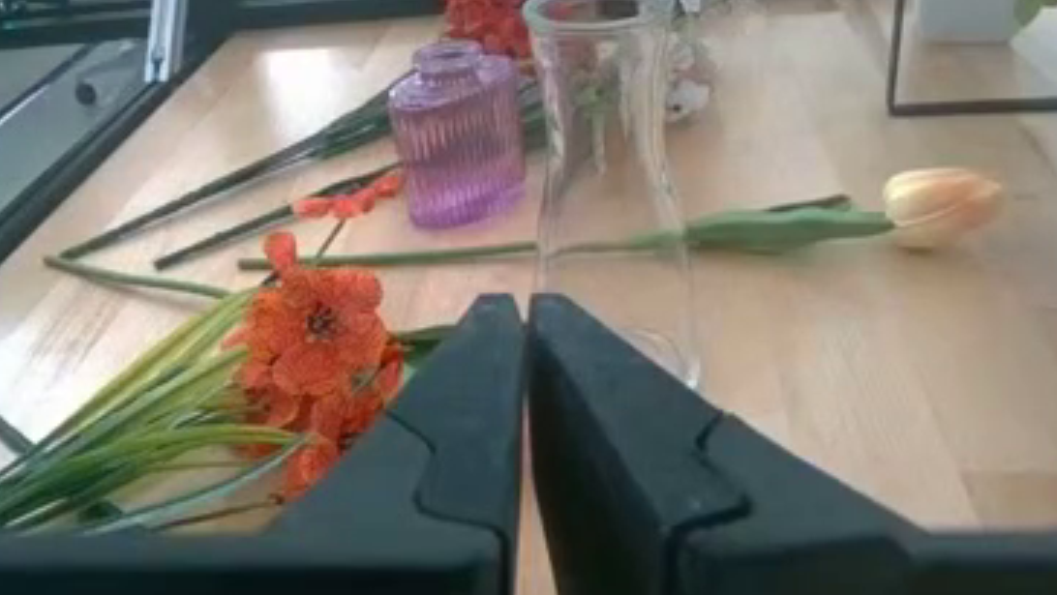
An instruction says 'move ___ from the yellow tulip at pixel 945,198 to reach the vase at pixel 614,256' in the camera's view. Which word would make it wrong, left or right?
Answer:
Right.
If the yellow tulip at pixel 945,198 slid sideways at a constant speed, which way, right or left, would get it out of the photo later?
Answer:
Left.
